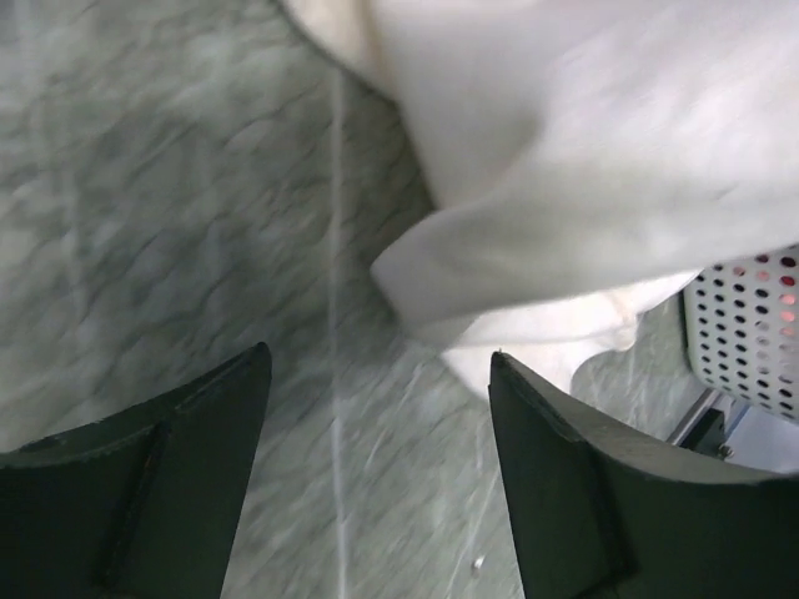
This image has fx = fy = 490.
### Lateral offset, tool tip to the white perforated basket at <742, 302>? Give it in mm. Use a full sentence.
Lining my fingers up with the white perforated basket at <742, 302> takes a sideways move of 213 millimeters to the right.

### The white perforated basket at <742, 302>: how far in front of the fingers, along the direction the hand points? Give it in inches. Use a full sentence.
The forward offset of the white perforated basket at <742, 302> from the gripper's fingertips along the gripper's pointing direction is 4.3 inches.

